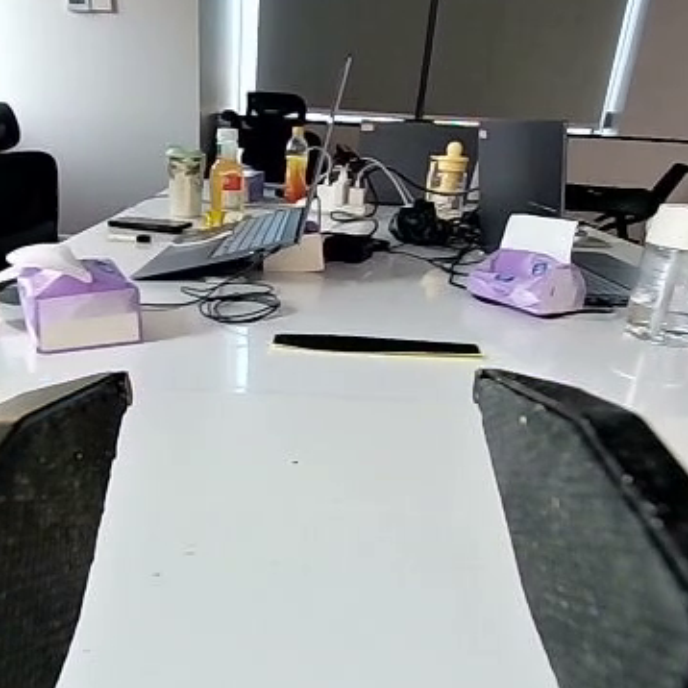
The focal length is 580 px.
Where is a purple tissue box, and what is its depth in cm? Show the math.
Position in the image: (72, 312)
Opposite edges: (23, 311), (139, 297)
Apparent span = √((139 − 23)² + (311 − 297)²) = 117 px
Actual span ≈ 10.6 cm
Distance from the camera = focal length × actual span / apparent span = 580 × 10.6 / 117 = 52.5 cm
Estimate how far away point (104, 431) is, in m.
0.090
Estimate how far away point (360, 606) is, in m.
0.278
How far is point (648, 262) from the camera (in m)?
0.657
